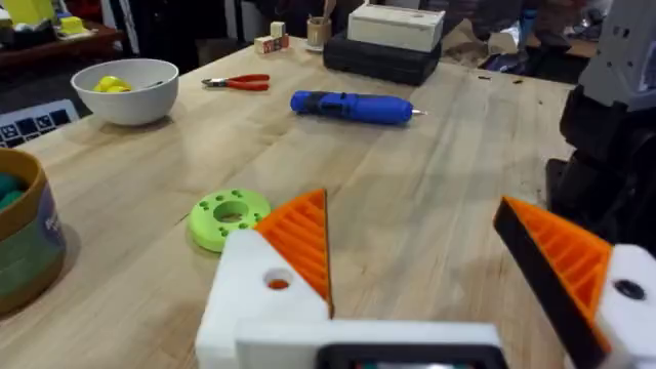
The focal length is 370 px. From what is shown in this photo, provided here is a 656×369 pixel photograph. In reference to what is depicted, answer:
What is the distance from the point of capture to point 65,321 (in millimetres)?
318

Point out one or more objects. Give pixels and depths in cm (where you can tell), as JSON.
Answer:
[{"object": "holder", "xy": [207, 231], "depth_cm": 38.2}, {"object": "white bowl", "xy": [126, 90]}]

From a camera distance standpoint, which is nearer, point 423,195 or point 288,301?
point 288,301

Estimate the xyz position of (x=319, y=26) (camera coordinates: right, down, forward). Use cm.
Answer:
(-1.4, -40.2, 92.6)

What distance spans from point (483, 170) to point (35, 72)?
3.855m

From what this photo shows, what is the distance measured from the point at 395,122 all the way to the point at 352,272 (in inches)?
12.90

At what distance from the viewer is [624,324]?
0.146m

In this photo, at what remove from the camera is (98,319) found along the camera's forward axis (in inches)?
12.62

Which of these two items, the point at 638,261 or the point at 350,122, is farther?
the point at 350,122

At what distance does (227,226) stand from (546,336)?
315mm

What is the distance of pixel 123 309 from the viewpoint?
329mm

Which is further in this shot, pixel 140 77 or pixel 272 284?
pixel 140 77

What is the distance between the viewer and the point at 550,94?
78.1cm

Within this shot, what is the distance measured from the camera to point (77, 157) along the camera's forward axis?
0.523 metres

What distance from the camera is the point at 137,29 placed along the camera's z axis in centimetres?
259.2

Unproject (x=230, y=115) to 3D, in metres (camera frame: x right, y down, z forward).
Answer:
(-0.164, -0.126, 0.645)

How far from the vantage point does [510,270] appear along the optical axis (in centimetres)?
38.4

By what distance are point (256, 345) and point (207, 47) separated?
7.985ft
